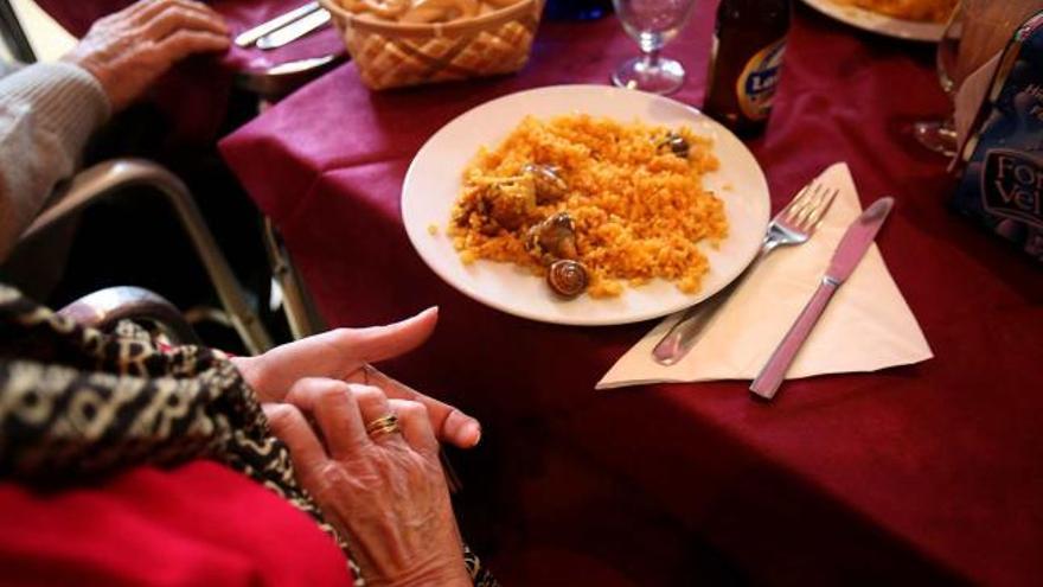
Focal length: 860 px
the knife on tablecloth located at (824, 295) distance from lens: 595 millimetres.
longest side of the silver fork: 180 millimetres.
